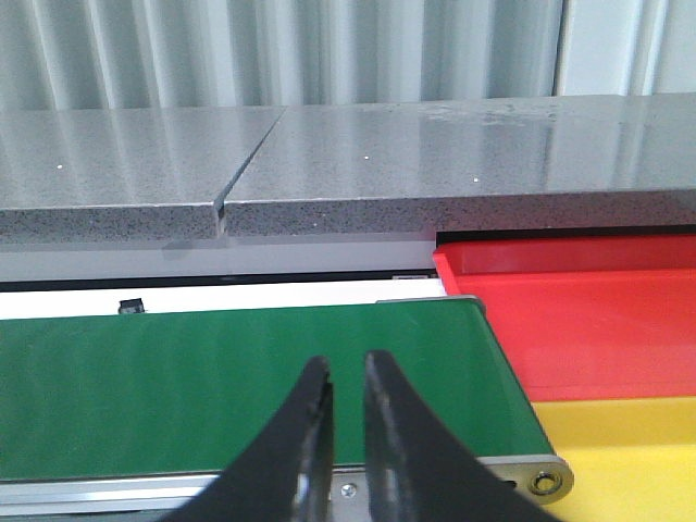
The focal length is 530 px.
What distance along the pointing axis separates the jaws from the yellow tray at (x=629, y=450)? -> About 166 millimeters, forward only.
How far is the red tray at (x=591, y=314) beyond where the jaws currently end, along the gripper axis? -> Approx. 325 millimeters.
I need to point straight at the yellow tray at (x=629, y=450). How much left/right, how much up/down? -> Shift it 173 millimeters to the right and 162 millimeters down.
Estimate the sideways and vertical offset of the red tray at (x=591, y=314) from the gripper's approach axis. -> The sideways and vertical offset from the gripper's axis to the red tray at (x=591, y=314) is 217 millimeters to the right and 151 millimeters down.
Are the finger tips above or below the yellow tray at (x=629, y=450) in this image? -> In the image, the finger tips are above the yellow tray at (x=629, y=450).
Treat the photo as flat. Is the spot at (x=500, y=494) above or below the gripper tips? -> In the photo, the spot at (x=500, y=494) is below the gripper tips.
